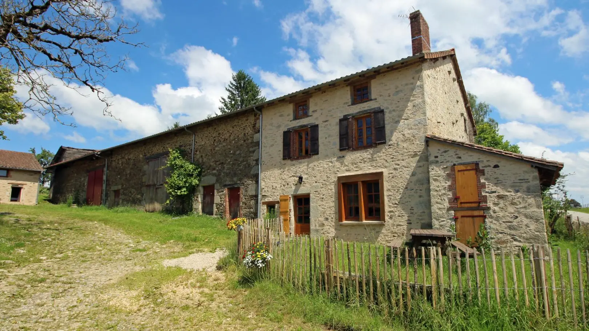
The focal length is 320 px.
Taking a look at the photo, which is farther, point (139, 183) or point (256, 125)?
point (139, 183)

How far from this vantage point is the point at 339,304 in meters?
4.92

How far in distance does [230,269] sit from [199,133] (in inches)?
434

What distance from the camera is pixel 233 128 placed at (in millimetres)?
15312

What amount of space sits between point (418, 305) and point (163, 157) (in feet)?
54.3

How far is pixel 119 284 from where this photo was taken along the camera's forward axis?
6.21 m

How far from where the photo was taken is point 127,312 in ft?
16.4

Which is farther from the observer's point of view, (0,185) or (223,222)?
(0,185)

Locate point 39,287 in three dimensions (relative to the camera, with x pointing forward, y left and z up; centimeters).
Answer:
(584, 460, -221)

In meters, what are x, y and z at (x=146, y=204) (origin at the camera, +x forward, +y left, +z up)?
(18.56, 8.47, -2.25)

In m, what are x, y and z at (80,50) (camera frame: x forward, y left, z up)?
(9.64, 6.37, 3.42)

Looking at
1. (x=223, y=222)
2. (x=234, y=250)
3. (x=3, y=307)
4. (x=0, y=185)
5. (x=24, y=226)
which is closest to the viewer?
(x=3, y=307)

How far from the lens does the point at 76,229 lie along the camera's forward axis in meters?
11.2

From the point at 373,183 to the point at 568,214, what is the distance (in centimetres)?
901

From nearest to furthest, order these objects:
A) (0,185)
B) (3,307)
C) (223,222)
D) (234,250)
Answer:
1. (3,307)
2. (234,250)
3. (223,222)
4. (0,185)

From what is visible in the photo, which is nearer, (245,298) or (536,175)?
(245,298)

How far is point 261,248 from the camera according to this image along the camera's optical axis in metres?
6.21

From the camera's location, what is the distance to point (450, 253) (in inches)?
169

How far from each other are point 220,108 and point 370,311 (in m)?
28.2

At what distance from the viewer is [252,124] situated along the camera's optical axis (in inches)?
577

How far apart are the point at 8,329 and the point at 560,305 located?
6913 mm

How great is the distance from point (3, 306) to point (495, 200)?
34.4ft

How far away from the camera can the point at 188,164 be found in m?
16.4
